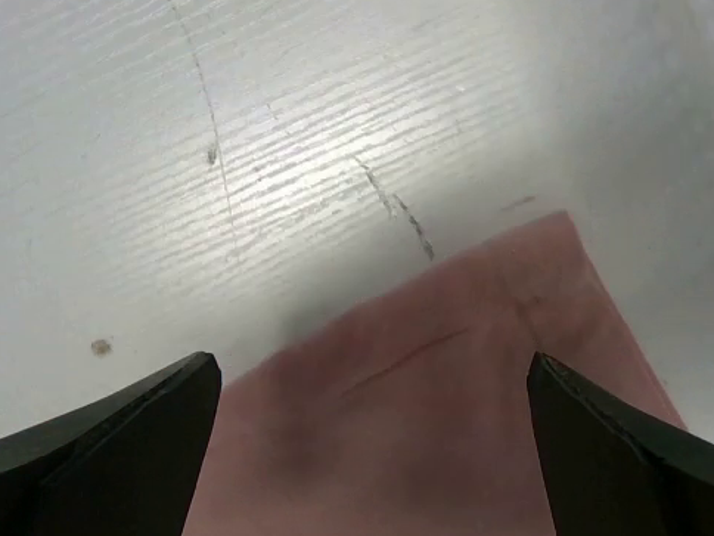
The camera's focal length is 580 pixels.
The distance between the lens and the surface at (257, 363) is 19 centimeters.
For the surface at (545, 366) versus the surface at (680, 216), closer to the camera is the surface at (545, 366).
The distance from the camera to the surface at (518, 445) is 19 centimeters.
Seen from the camera, the surface at (104, 257) lies at a depth of 19 centimeters.
